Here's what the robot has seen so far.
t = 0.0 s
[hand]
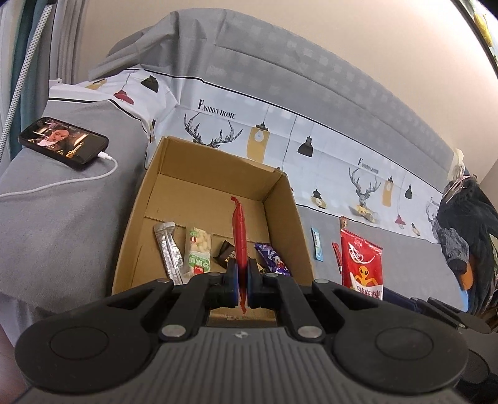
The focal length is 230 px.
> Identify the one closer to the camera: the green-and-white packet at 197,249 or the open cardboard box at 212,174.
The green-and-white packet, it seems.
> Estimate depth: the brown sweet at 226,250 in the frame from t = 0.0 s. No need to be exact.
It's about 43 cm away.
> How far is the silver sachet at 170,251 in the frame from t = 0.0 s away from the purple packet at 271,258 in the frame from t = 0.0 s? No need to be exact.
It's about 19 cm.
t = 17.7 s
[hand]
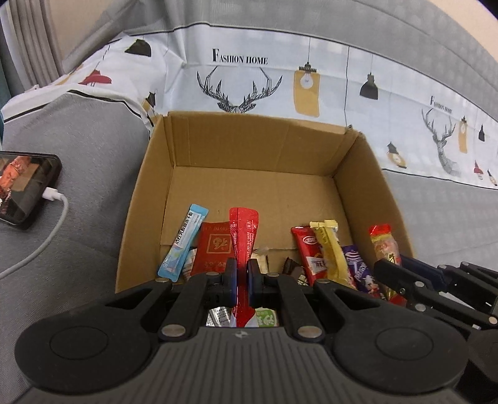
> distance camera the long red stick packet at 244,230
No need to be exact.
That's 17 cm.
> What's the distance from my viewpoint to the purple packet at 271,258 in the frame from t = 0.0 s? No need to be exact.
It's 43 cm away.
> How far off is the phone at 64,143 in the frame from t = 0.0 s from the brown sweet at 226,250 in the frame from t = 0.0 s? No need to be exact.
34 cm or so.
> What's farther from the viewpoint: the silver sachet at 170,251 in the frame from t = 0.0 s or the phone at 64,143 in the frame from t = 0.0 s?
The silver sachet, I'd say.
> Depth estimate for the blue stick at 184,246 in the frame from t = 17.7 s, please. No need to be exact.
28 cm from the camera.
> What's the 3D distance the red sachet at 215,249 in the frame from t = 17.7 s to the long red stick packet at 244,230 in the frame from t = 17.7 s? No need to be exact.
Somewhere around 11 cm.
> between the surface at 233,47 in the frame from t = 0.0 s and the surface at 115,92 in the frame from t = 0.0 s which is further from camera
My answer is the surface at 233,47 in the frame from t = 0.0 s.
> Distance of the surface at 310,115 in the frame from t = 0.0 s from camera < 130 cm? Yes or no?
yes
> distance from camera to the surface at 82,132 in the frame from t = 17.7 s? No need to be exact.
Looks like 21 cm.
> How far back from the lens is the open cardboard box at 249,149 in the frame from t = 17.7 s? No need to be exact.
I'd say 33 cm.
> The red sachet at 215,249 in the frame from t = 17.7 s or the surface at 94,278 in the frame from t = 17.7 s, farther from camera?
the red sachet at 215,249 in the frame from t = 17.7 s
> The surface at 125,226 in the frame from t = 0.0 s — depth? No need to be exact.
It's about 34 cm away.
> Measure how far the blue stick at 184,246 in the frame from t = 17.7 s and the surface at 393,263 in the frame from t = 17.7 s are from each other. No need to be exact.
~23 cm
